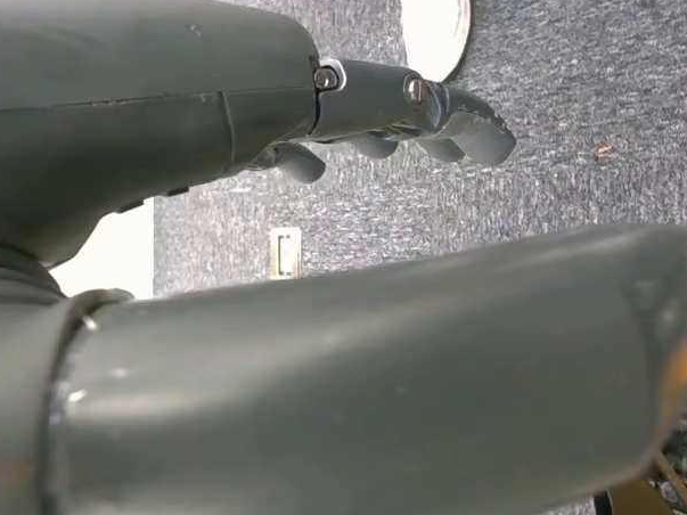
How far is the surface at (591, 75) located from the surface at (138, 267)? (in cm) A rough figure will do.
122 centimeters
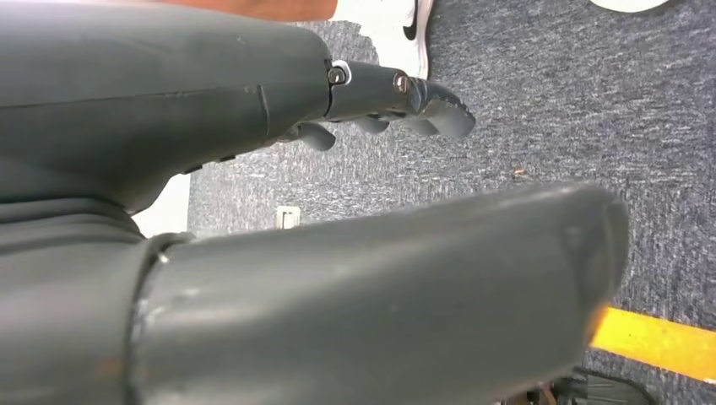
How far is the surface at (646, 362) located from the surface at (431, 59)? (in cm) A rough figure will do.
50 centimeters
